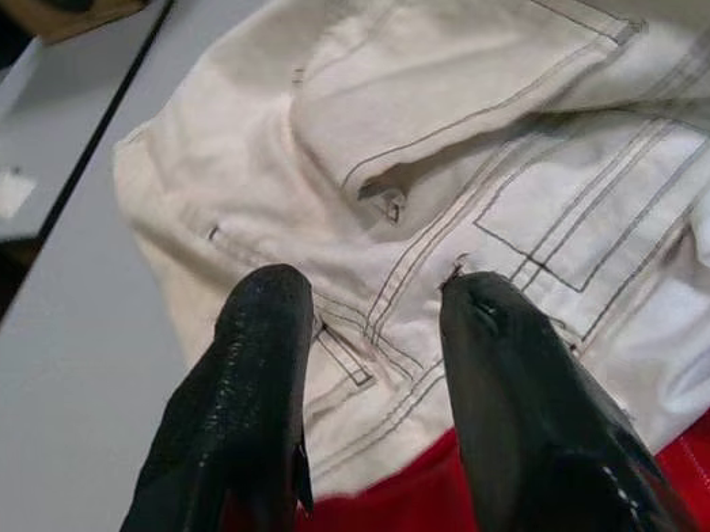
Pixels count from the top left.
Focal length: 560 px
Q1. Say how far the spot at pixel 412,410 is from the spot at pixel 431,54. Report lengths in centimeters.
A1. Around 16.5 centimeters.

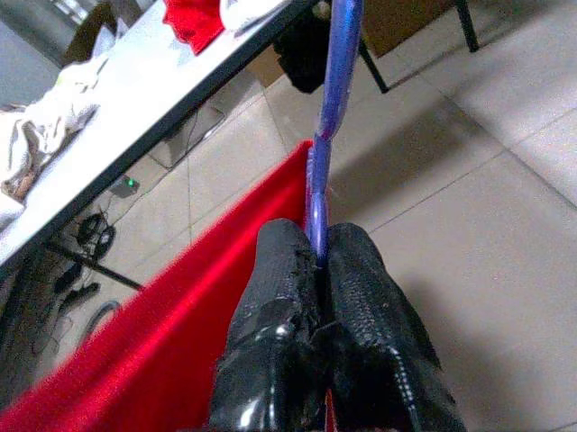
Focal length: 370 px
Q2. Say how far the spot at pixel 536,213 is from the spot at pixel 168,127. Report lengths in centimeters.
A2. Around 79.5 centimeters.

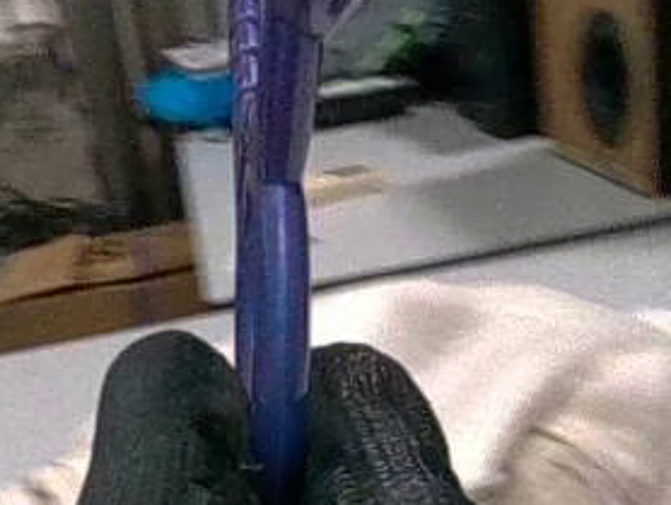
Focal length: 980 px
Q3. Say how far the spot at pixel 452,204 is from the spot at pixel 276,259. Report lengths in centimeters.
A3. Around 79.3 centimeters.

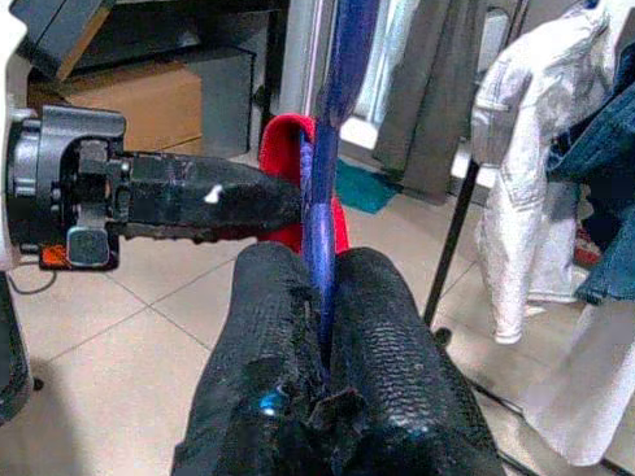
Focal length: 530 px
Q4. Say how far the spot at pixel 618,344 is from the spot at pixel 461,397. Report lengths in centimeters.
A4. Around 89.1 centimeters.

